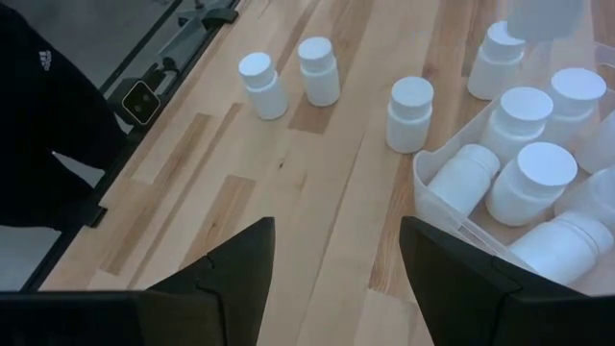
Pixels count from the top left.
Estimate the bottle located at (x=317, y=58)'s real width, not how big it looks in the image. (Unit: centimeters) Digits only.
3.7

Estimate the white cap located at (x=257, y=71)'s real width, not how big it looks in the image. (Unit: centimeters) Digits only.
3.4

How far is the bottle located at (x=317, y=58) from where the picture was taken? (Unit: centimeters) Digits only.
31.7

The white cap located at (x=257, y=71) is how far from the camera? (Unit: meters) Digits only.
0.323

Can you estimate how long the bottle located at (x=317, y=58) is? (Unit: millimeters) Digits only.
76

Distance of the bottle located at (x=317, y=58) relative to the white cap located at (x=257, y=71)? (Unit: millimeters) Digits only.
64

